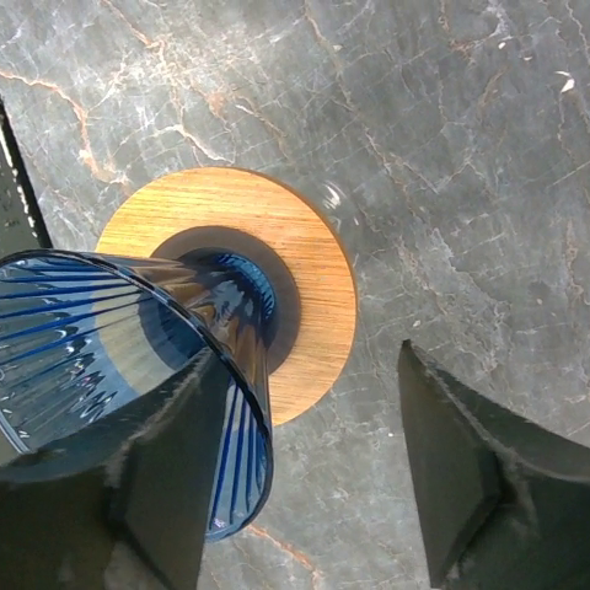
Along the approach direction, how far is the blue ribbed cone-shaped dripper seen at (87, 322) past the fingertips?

Roughly 0.021 m.

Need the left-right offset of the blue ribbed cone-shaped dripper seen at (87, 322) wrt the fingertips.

0.073 m to the left to line up with the blue ribbed cone-shaped dripper seen at (87, 322).

